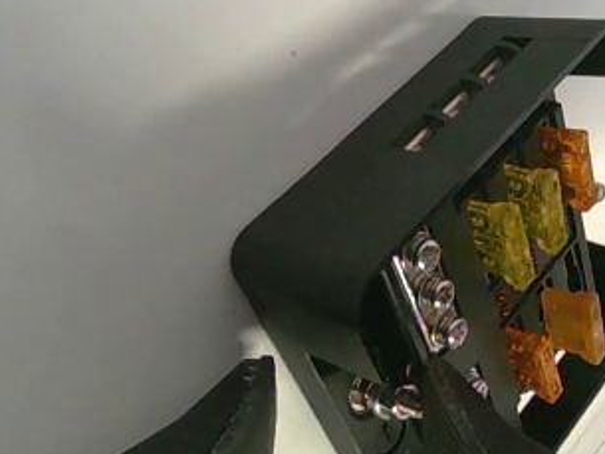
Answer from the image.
1. What is the distance between point x=596, y=12 and point x=477, y=367, measured point to point in inches?
approximately 4.3 inches
2. Who's closer to the camera, point x=274, y=201 or point x=596, y=12?
point x=274, y=201
3. Quick one: depth of point x=477, y=367 in inches?
approximately 6.4 inches
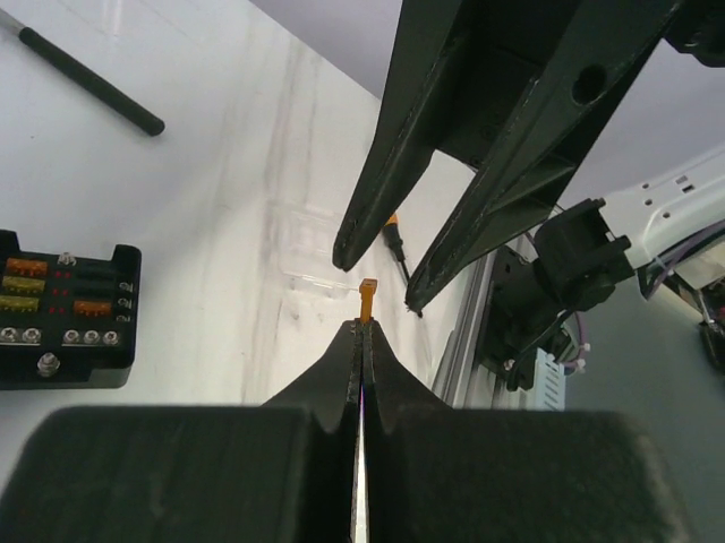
4. What is the distance between point x=454, y=78 and point x=436, y=302, measured point to point in inches?
approximately 13.1 inches
5. Who's closer to the camera, point x=101, y=113 or point x=150, y=424?
point x=150, y=424
6. Quick one: depth of point x=436, y=302 in inches?
approximately 18.4 inches
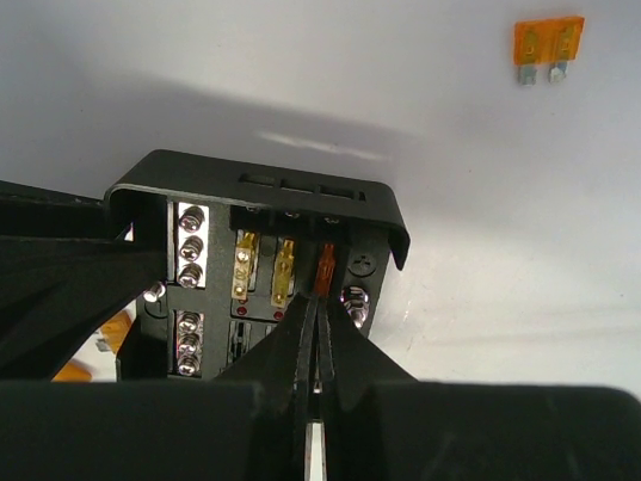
7. What is the distance between point x=468, y=357 and point x=605, y=92, measured point to point in inches?
approximately 4.5 inches
8. Who's closer to the camera, point x=154, y=8 or point x=468, y=357?
point x=154, y=8
9. Quick one: depth of point x=529, y=80 in inches?
approximately 5.6 inches
